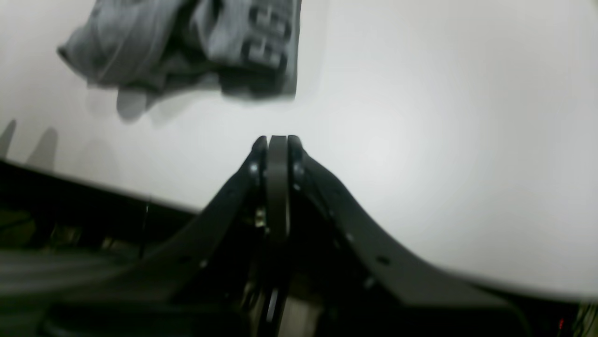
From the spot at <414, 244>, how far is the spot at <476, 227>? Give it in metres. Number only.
0.040
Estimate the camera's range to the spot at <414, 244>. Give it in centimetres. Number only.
17.0
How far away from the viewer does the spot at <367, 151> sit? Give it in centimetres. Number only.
19.1
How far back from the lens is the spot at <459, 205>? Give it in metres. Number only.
0.168
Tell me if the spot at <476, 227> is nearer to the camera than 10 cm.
no
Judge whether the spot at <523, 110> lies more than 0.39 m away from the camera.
no
